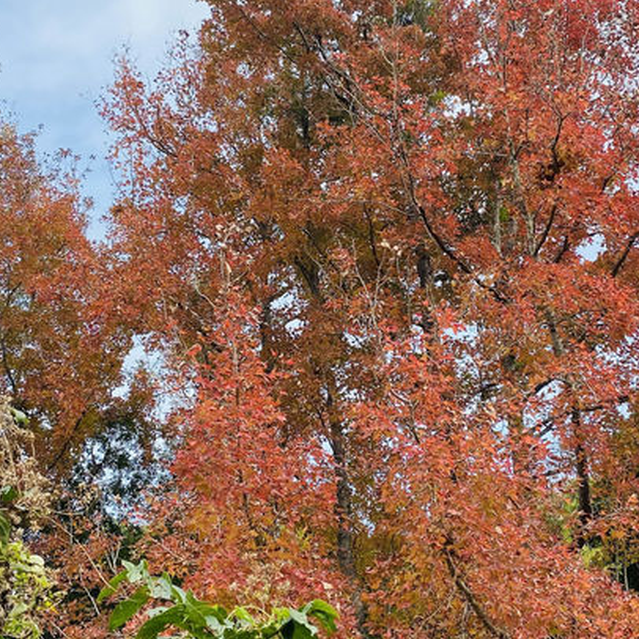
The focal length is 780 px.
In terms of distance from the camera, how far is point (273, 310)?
41.8 ft

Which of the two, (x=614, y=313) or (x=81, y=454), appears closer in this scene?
(x=614, y=313)

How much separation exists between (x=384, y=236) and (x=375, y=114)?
5.39 feet

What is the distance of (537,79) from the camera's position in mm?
9050

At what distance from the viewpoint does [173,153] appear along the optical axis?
499 inches

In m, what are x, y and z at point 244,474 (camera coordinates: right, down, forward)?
(-0.63, 1.31, 6.62)

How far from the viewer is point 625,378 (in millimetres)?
9640

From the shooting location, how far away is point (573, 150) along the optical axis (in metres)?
9.19

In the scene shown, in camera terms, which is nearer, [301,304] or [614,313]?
[614,313]

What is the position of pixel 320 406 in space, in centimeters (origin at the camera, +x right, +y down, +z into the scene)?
(1, 127, 1147)

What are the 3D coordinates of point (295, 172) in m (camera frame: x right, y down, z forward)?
(-0.36, -2.16, 11.49)

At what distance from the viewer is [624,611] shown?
6.83 metres

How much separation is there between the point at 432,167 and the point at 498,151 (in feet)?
4.76

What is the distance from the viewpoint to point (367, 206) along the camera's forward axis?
11.1 metres

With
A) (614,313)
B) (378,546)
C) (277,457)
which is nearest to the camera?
(277,457)

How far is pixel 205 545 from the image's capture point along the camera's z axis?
660 centimetres

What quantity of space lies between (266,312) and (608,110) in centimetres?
567

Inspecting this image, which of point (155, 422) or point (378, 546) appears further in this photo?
point (155, 422)

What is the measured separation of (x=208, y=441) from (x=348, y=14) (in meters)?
7.73

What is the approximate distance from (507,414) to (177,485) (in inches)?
143

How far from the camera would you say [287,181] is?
11.7 metres

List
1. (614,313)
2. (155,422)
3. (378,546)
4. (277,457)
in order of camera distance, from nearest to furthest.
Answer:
(277,457), (614,313), (378,546), (155,422)

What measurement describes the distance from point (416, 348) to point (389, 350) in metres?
0.41
